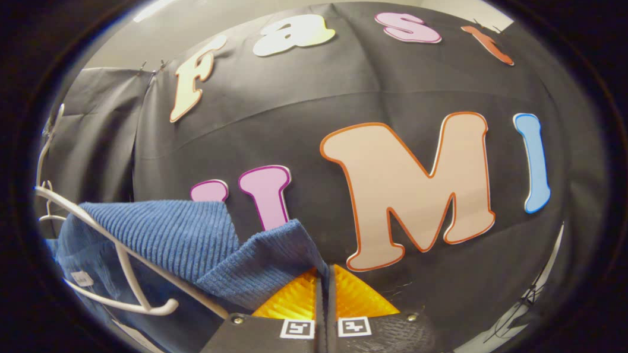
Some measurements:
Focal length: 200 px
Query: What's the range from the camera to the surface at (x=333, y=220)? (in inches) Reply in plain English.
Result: The camera is 13.0in from the surface at (x=333, y=220).
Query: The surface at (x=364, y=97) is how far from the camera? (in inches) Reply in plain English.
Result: 13.2in.
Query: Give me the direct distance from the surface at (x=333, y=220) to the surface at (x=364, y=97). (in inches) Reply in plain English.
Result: I'd say 11.0in.
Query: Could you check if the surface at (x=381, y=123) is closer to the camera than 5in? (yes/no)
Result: no
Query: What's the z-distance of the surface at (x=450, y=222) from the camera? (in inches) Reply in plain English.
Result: That's 11.3in.
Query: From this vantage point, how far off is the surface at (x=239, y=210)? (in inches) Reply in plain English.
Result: Looks like 15.0in.
